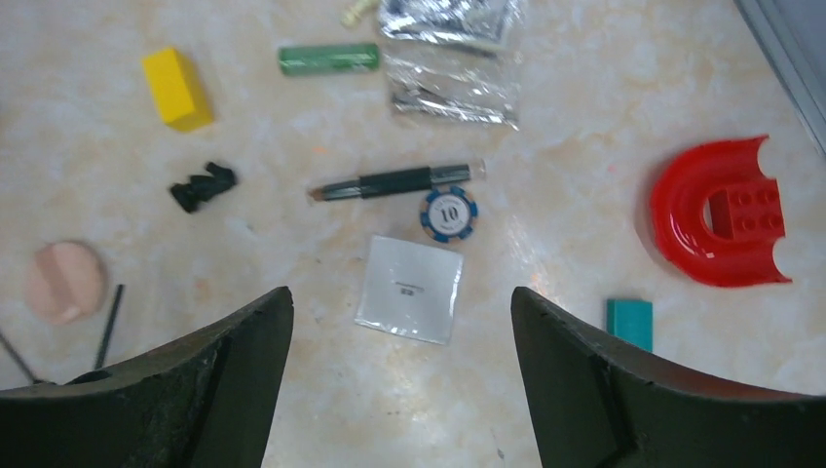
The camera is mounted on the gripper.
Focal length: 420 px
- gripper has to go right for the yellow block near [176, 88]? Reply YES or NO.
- NO
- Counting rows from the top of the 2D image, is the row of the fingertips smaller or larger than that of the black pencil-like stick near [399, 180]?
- larger
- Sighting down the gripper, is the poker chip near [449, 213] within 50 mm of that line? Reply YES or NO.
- NO
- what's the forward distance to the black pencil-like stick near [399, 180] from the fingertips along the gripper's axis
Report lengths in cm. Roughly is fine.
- 13 cm
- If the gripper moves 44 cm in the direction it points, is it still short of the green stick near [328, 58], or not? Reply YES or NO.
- NO
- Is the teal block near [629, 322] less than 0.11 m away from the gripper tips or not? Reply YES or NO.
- NO
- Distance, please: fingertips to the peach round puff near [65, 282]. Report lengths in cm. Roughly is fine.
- 29 cm
